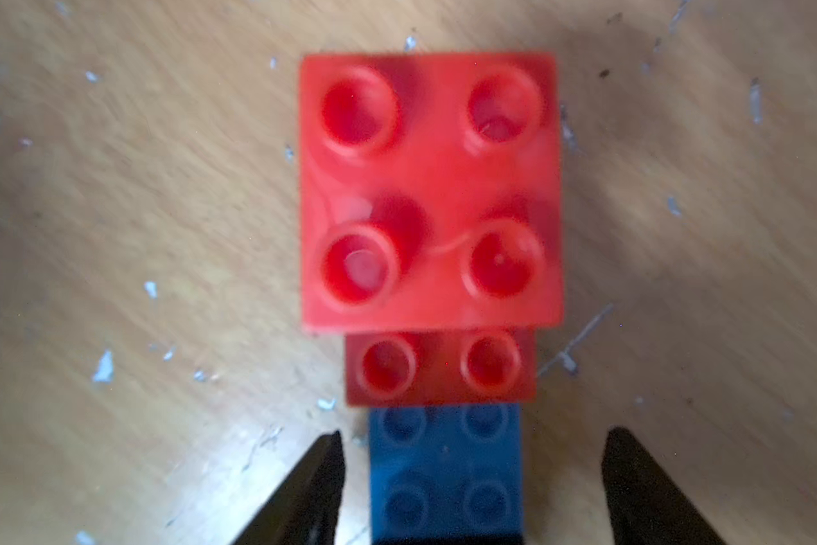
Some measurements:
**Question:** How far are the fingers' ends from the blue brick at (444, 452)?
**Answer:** Around 16 millimetres, I'd say.

